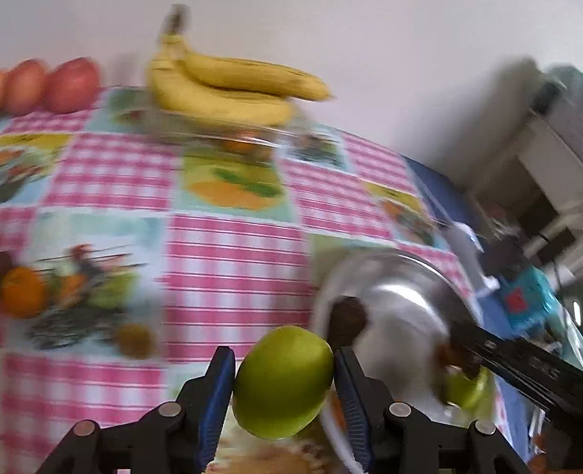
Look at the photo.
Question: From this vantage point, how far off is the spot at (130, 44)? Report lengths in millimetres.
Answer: approximately 302 mm

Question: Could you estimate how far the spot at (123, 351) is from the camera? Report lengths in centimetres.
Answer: approximately 15.7 cm

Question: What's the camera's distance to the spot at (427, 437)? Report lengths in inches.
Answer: approximately 2.4 in

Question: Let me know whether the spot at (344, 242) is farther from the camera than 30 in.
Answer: no

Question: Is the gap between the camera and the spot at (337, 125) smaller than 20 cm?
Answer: no

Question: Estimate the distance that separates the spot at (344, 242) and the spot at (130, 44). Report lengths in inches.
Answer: approximately 15.4 in

